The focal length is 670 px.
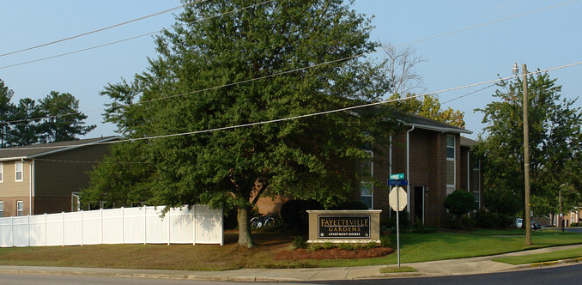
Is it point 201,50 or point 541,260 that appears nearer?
point 541,260

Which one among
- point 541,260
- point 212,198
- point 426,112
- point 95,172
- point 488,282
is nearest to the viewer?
point 488,282

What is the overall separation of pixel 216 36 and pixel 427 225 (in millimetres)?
17605

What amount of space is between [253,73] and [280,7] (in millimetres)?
3160

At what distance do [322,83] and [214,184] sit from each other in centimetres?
620

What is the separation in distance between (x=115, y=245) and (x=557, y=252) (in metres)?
23.2

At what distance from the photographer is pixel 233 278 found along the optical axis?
23.0 meters

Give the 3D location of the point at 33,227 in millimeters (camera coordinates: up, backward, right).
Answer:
(-5345, -43445, -15900)

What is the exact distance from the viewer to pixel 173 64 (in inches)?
1180

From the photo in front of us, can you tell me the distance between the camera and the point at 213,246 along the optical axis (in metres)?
31.9

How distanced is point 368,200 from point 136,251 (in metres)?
12.9

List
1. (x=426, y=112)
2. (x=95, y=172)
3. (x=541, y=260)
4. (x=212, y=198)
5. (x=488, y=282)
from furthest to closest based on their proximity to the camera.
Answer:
(x=426, y=112) > (x=95, y=172) > (x=212, y=198) > (x=541, y=260) > (x=488, y=282)

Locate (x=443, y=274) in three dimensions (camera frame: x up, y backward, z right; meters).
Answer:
(-4.28, -21.43, 4.95)

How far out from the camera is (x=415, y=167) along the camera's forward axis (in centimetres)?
3954

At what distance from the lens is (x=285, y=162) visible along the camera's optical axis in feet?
91.0

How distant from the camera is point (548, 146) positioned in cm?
4017

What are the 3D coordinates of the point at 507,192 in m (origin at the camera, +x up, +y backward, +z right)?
(-3.36, -44.01, 14.54)

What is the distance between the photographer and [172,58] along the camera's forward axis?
30238mm

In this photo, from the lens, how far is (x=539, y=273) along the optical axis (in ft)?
67.9

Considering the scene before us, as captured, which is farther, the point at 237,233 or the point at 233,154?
the point at 237,233

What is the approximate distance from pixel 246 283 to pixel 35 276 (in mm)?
9501

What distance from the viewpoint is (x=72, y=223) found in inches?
1602

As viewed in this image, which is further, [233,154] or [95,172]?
[95,172]
